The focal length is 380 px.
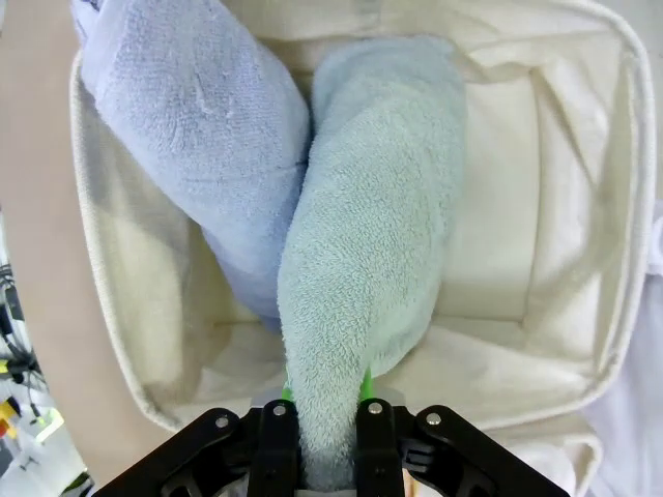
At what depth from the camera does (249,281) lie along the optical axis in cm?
22.6

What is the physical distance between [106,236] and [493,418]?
0.22 m

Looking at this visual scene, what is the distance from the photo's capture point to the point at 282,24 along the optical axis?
0.540 ft

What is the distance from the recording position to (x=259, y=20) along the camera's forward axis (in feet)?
0.52

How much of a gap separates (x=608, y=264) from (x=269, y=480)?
222mm

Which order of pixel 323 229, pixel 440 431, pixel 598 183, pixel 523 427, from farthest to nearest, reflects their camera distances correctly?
pixel 598 183 → pixel 523 427 → pixel 323 229 → pixel 440 431

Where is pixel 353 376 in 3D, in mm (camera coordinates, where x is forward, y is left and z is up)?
(107, -6, -35)

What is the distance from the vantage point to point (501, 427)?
176 millimetres

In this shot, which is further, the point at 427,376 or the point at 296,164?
the point at 427,376

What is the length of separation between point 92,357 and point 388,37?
409 millimetres

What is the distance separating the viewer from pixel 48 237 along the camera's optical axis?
1.014 ft

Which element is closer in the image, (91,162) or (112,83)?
(112,83)

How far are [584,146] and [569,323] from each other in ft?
0.38

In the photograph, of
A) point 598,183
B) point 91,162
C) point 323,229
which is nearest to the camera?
point 323,229

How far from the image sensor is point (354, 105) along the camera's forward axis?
0.16 metres

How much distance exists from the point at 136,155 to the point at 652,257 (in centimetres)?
43.0

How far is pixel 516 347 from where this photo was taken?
0.697ft

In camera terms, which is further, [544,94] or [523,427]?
[544,94]

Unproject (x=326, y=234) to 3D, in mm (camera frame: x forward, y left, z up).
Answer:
(122, 2, 8)

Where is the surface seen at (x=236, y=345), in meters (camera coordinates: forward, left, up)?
(0.269, 0.071, -0.065)

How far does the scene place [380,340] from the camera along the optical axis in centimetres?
12.5

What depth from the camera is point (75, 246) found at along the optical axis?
0.31 meters

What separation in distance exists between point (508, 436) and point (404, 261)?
0.13m
